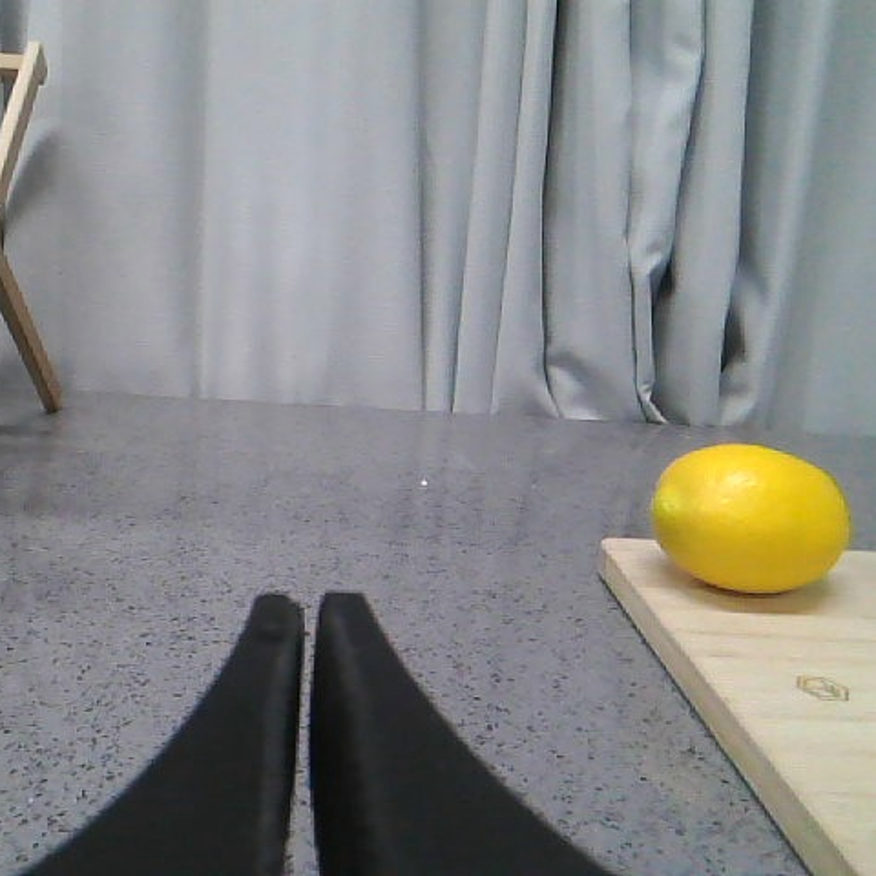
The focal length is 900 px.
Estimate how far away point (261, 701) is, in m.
0.086
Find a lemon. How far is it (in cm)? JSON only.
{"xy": [745, 515], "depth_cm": 36.6}
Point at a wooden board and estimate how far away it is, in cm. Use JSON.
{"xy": [787, 674], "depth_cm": 33.4}
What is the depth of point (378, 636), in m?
0.102
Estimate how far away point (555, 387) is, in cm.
78.8
